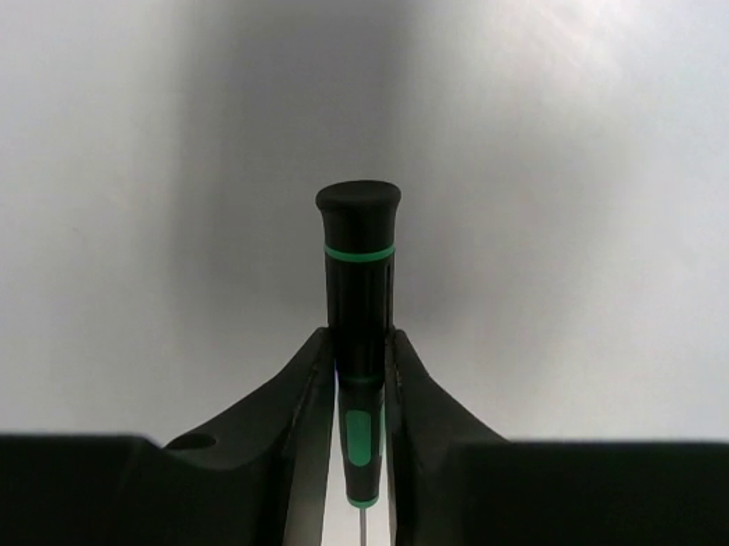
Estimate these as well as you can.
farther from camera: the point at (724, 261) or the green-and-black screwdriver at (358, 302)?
The point at (724, 261)
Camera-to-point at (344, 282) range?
128 mm
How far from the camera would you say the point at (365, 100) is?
159 mm
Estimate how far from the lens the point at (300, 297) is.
190 mm
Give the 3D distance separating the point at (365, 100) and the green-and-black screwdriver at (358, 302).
64 mm
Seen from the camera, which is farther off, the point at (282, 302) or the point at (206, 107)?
The point at (282, 302)
